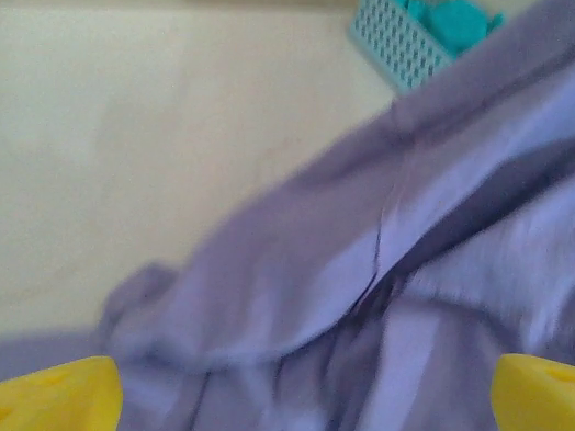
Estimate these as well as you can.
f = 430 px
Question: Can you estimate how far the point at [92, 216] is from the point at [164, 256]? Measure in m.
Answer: Best guess: 0.057 meters.

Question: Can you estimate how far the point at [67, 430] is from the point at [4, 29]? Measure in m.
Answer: Best guess: 0.416 meters.

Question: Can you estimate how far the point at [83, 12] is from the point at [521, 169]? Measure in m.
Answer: Best guess: 0.426 meters.

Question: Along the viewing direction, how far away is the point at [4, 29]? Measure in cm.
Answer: Somewhere near 37.8 centimeters.

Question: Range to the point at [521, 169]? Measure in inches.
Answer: I'd say 7.7 inches.

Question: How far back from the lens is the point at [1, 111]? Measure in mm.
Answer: I'd say 330 millimeters.

